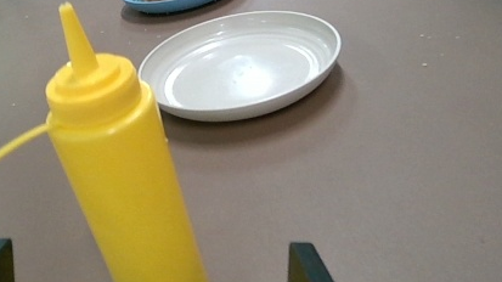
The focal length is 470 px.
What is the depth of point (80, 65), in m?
0.187
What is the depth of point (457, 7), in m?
0.494
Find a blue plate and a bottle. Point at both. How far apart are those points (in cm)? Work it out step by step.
Blue plate: pixel (163, 5), depth ≈ 65.5 cm
Bottle: pixel (106, 133), depth ≈ 18.1 cm
Gap in the image plane ≈ 12.5 cm
Depth gap = 65.5 − 18.1 = 47.4 cm
Distance = √(gap in the image plane² + depth gap²) = √(12.5² + 47.4²) = 49.0 cm
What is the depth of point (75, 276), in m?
0.295
